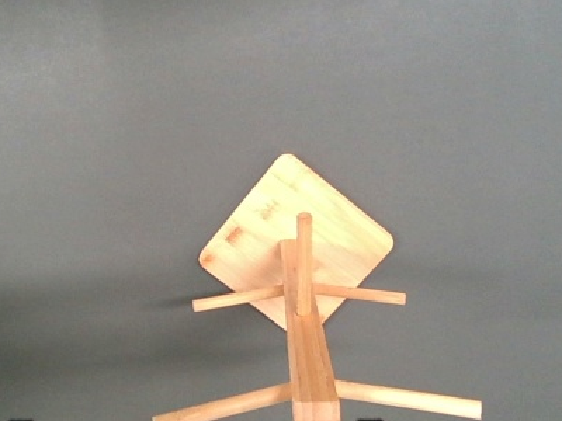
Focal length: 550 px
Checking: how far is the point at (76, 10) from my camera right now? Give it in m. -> 0.558
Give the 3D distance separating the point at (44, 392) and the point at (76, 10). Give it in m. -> 0.457
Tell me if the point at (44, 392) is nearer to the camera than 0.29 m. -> No
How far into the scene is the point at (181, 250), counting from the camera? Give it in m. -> 0.615
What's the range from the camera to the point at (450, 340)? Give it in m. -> 0.646
